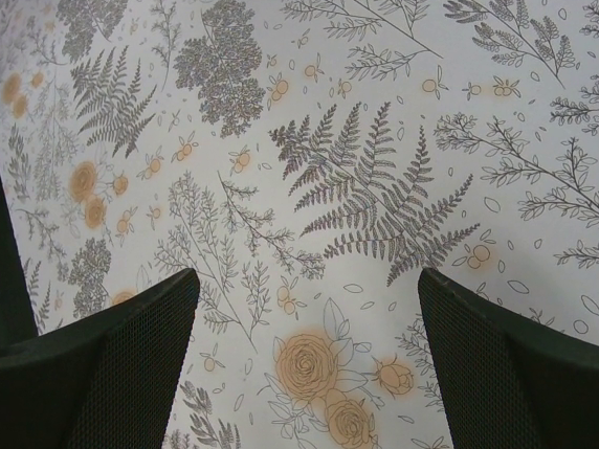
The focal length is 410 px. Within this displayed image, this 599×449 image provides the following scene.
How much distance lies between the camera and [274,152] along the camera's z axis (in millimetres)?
296

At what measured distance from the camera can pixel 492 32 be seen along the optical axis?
23.5cm

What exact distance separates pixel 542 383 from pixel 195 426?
0.891 ft

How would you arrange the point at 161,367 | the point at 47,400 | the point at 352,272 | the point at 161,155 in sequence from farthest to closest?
the point at 161,155, the point at 352,272, the point at 161,367, the point at 47,400

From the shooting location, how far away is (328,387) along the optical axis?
0.246 metres

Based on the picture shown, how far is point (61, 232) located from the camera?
0.404m

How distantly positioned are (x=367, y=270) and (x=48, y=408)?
197mm

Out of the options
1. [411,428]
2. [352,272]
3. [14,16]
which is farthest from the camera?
[14,16]

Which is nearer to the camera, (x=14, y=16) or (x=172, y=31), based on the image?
(x=172, y=31)

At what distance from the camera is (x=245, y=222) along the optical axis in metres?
0.297

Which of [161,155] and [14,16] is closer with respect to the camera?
[161,155]

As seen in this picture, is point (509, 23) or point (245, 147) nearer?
point (509, 23)

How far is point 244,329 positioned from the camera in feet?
0.925

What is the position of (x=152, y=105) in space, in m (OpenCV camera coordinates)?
(-0.132, -0.107, 0.371)

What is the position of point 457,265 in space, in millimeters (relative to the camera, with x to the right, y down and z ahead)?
(86, 22, 222)

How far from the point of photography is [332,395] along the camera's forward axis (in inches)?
9.59

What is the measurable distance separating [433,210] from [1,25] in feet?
2.043

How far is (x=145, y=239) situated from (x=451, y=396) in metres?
0.289

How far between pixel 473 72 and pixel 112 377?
0.238 m

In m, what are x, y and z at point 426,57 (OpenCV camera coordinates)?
(0.079, -0.104, 0.252)

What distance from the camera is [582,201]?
198 millimetres

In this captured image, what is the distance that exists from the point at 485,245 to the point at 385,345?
0.079 metres

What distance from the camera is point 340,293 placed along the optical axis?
0.252 m
